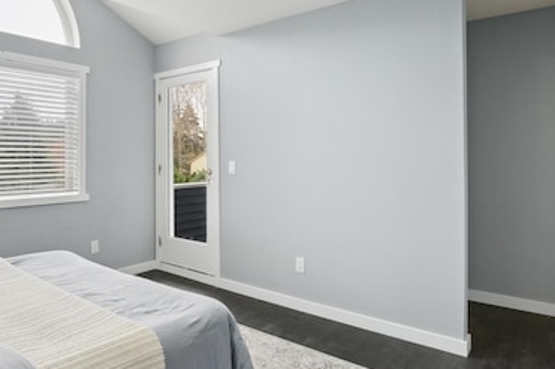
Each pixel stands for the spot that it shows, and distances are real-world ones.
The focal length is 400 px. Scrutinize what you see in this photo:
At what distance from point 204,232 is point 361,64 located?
216 centimetres

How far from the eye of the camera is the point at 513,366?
8.46 feet

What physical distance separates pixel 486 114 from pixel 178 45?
2932mm

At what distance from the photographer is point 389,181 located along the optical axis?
9.59ft

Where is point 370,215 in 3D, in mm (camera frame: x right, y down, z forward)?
(643, 213, 3017)

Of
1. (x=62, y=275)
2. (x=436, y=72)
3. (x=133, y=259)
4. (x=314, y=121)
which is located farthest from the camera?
(x=133, y=259)

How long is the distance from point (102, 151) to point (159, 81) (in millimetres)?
1012

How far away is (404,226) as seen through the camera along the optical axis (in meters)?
2.89

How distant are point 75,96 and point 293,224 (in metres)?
2.35

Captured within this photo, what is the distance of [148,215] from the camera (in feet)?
14.1

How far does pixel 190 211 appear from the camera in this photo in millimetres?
4145

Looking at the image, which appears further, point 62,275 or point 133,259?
point 133,259

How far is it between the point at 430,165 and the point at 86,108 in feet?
9.82

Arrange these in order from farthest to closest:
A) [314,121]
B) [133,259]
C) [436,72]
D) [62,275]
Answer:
[133,259] > [314,121] > [436,72] > [62,275]

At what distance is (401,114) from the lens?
2.85m

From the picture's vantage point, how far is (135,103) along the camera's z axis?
407 cm

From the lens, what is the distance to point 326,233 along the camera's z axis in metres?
3.22

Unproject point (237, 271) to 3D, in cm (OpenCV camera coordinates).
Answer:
(-39, 79, 376)

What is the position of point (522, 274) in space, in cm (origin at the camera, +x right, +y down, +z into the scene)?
(191, 69, 352)

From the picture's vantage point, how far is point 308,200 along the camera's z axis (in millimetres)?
3305

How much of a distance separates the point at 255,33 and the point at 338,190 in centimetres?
157
